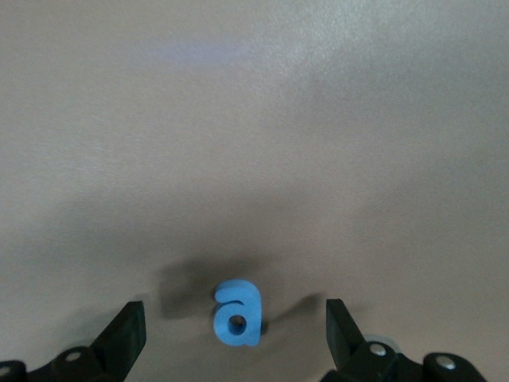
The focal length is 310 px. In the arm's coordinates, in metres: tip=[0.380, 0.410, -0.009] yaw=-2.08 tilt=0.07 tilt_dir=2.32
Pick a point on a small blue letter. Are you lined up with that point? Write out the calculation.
Small blue letter: at (239, 298)
Going straight down, the gripper lands at: (236, 304)
Error right in the image ~ 0.004 m
Error up in the image ~ 0.010 m
Image right, in the arm's axes = (cos(yaw), sin(yaw)) = (cos(-2.08), sin(-2.08)) = (-0.487, -0.873)
Image up, in the arm's axes = (-sin(yaw), cos(yaw)) = (0.873, -0.487)
Move = error right * image right + error up * image up = 0.004 * (-0.487, -0.873) + 0.010 * (0.873, -0.487) = (0.007, -0.008) m
Target = tip + move = (0.380, 0.410) + (0.007, -0.008) = (0.387, 0.402) m
Distance to move = sqrt(0.007**2 + (-0.008)**2) = 0.011 m
Lined up (within 0.02 m)? 0.011 < 0.02, so yes
